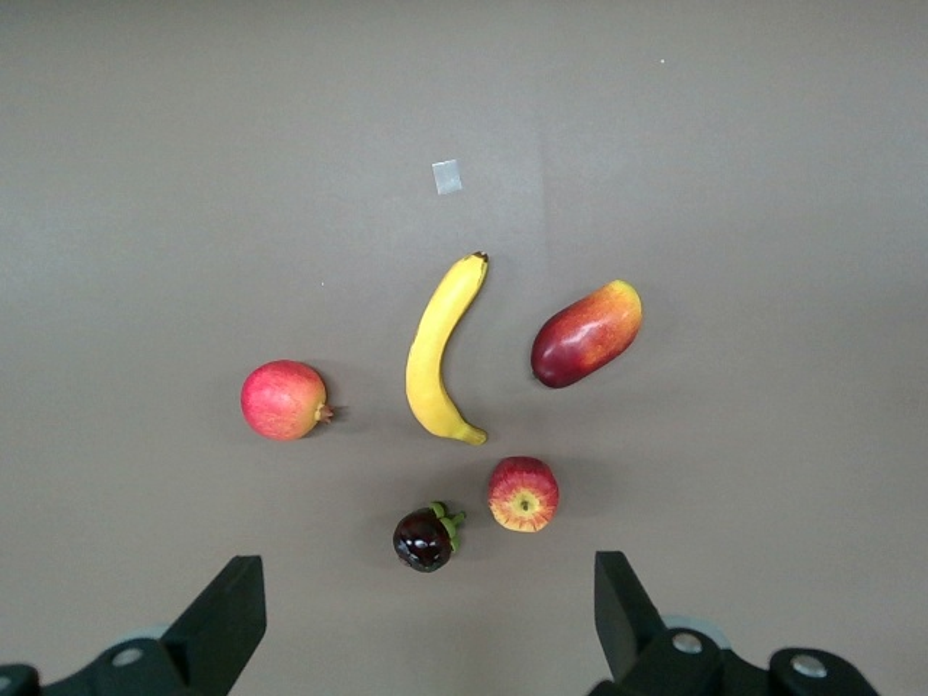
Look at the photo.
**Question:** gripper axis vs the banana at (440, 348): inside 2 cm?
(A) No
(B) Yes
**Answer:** A

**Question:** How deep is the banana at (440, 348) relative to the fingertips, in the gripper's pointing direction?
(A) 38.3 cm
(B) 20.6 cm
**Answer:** A

